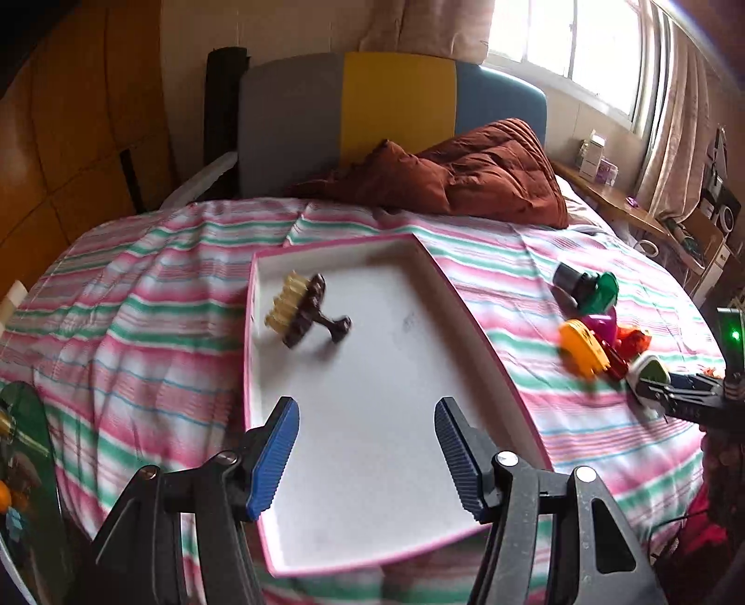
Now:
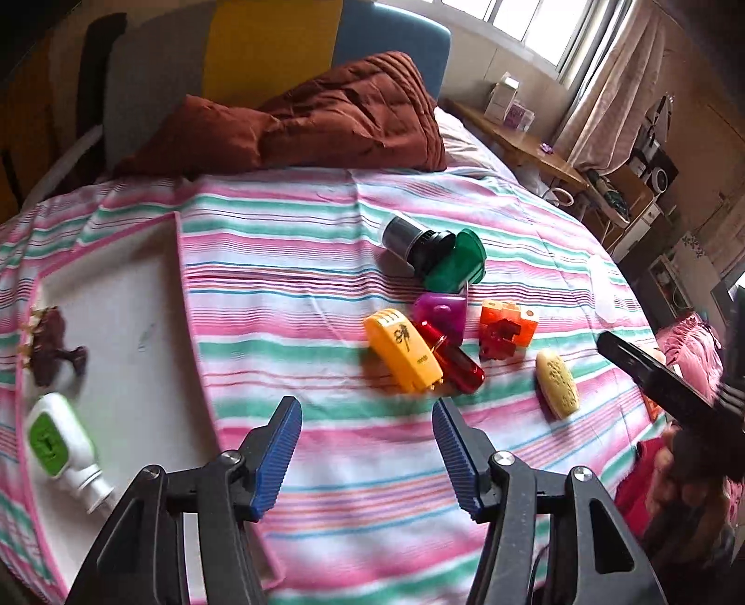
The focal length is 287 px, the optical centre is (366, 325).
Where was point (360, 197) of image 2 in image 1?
[527, 246]
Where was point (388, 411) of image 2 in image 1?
[579, 387]
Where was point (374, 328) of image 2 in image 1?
[569, 331]
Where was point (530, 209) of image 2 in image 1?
[631, 260]
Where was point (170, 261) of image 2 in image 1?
[414, 270]
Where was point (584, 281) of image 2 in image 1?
[673, 318]
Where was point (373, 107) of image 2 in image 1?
[516, 171]
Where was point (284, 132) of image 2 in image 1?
[466, 188]
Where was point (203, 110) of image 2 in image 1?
[404, 156]
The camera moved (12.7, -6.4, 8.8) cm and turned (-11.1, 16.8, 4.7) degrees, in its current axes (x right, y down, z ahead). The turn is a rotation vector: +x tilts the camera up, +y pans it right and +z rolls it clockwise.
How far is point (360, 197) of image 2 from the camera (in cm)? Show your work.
Same point in image 1: (527, 246)
Lens distortion: too large to triangulate
Depth ≈ 31.8 cm
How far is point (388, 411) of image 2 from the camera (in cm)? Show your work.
Same point in image 1: (579, 387)
Lens distortion: too large to triangulate
Depth ≈ 19.7 cm
